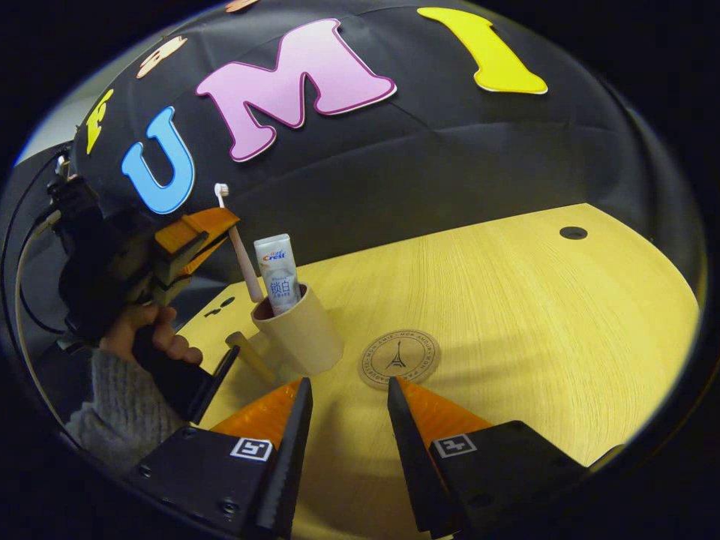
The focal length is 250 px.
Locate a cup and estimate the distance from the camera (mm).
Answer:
[302,337], 228 mm

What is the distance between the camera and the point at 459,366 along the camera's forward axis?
0.606 feet

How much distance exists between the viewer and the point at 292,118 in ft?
1.142

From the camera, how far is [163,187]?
46.0 cm

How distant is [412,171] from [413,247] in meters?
0.164

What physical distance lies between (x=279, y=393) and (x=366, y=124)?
44.1cm

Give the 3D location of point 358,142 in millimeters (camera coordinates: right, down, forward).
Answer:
(2, -258, 377)

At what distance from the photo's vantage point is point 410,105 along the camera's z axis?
31.2 centimetres

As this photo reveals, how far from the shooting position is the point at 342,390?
0.209 meters

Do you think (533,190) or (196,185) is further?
(196,185)

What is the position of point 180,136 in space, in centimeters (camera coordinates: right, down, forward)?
(-41.7, -37.1, 36.4)

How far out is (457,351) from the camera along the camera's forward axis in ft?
0.662

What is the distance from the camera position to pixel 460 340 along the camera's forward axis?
0.212 m

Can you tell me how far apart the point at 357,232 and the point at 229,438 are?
48.5cm

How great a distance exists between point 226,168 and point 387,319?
482mm

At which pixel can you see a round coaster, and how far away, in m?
[400, 358], 0.222 m

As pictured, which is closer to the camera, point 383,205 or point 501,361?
point 501,361

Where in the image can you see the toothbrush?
[238,247]

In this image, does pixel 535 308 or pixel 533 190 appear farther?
pixel 533 190

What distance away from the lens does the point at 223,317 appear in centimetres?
52.0

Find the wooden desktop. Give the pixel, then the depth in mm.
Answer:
(501, 300), 235 mm
